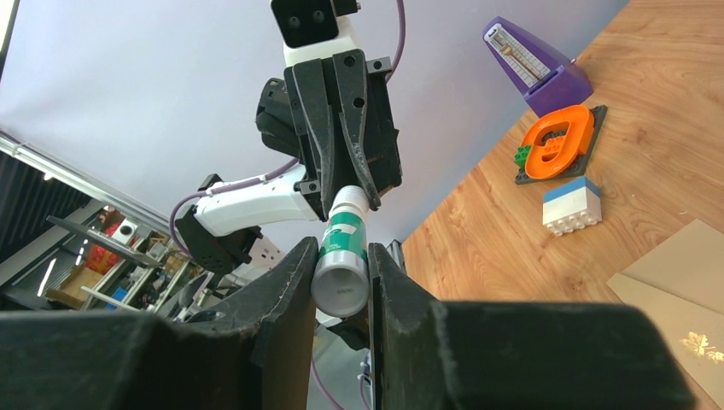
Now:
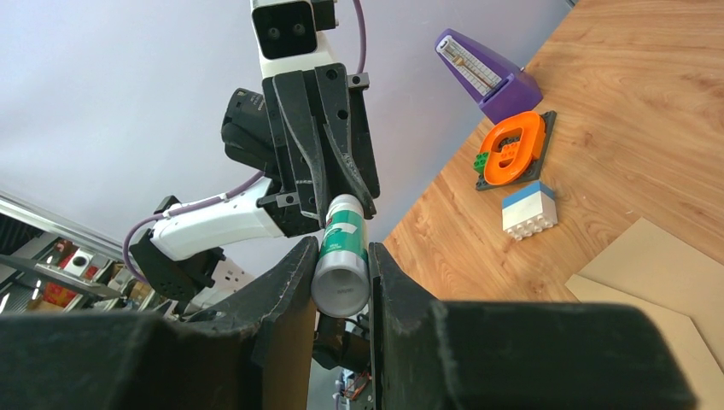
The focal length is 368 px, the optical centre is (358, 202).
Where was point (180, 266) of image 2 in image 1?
[220, 241]
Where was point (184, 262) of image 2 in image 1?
[224, 238]
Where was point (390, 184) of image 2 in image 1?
[426, 174]
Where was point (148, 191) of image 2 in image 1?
[191, 168]
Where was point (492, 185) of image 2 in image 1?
[533, 179]
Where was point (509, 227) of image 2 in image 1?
[549, 222]
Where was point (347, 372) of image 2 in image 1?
[370, 357]
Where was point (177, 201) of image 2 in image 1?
[219, 179]
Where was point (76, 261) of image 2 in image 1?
[123, 230]
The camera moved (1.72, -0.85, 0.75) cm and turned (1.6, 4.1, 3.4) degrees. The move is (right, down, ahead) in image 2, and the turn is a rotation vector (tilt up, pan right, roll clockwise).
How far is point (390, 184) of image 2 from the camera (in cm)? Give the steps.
In image 1: (426, 174)
Lens distortion: small
Corrected for the turn = (426, 174) rotated by (-1.6, -4.1, -3.4) degrees = (398, 181)
Disparity in x = 398 - 390 = 8 px, too small to triangulate
Estimated depth ≈ 87.3 cm
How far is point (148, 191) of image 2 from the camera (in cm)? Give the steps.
In image 1: (191, 168)
Lens distortion: small
Corrected for the turn = (191, 168) rotated by (-1.6, -4.1, -3.4) degrees = (157, 188)
Disparity in x = 157 - 148 = 9 px, too small to triangulate
Estimated depth ≈ 82.0 cm
